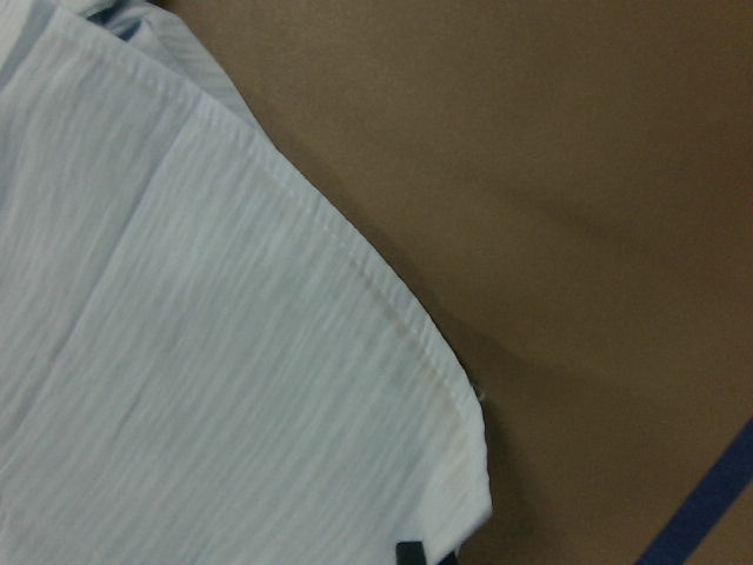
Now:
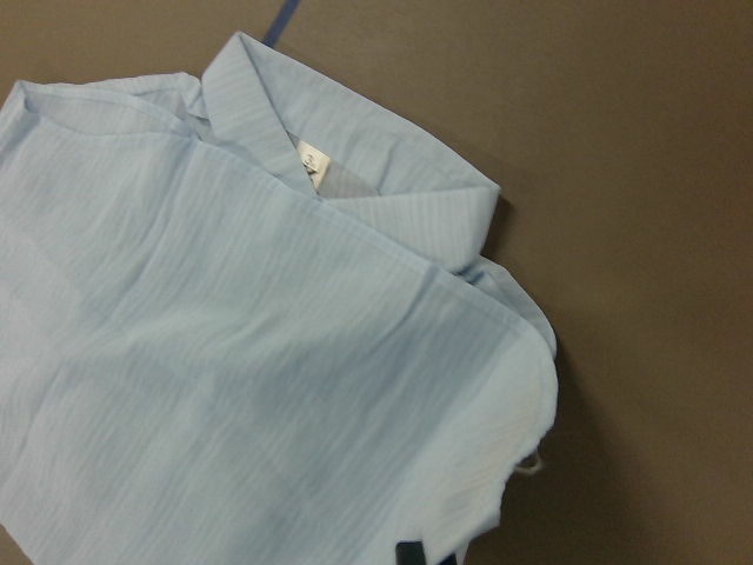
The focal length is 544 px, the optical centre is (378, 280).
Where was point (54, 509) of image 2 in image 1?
out of view
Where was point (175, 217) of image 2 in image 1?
out of view
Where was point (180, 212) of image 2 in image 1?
out of view
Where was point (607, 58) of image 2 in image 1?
out of view
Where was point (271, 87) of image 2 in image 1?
out of view
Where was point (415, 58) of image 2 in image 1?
out of view
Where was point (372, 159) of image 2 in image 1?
out of view
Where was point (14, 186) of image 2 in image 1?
out of view
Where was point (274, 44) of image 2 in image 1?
out of view
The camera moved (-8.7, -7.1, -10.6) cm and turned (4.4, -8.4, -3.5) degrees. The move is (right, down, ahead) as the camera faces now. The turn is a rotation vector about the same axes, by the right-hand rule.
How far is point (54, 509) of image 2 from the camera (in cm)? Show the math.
In image 1: out of view, so can't triangulate
Estimated depth: about 35.7 cm
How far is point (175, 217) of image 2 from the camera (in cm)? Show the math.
In image 1: out of view, so can't triangulate
Estimated depth: about 35.8 cm
